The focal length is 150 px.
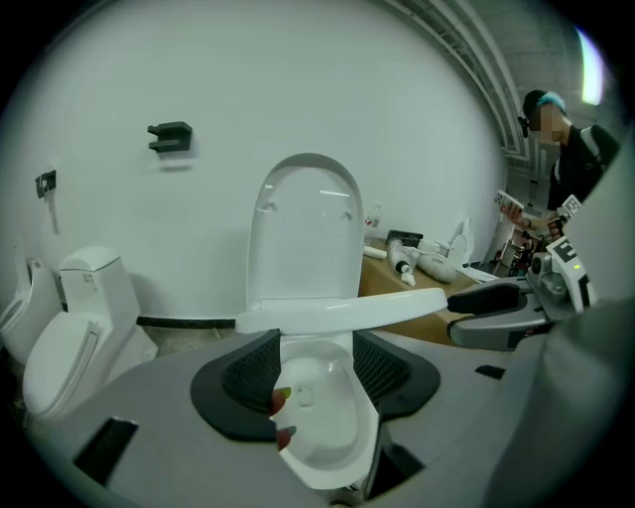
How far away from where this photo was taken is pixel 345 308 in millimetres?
96

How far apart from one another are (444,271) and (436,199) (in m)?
0.795

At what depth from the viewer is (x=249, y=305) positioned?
1.478ft

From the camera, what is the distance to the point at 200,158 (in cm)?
46.2

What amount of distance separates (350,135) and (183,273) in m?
1.092

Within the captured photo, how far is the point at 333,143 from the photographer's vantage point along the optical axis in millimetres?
607

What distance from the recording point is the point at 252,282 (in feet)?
1.483

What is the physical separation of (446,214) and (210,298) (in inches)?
74.11

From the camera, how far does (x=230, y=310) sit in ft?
2.566

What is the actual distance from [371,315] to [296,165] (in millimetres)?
463

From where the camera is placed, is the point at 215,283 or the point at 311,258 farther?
the point at 215,283

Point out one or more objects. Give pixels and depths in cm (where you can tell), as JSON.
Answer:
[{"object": "bowl", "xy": [319, 426]}, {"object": "toilet seat", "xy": [342, 312], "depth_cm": 9.6}]

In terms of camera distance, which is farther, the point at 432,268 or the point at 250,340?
the point at 432,268

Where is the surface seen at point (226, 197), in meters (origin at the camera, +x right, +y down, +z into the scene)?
(-0.388, -0.249, 0.566)

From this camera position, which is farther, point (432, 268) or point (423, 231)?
point (423, 231)

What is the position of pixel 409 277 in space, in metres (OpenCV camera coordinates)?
(0.299, 0.071, 0.437)

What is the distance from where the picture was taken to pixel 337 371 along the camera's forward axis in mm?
457

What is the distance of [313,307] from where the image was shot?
99 millimetres
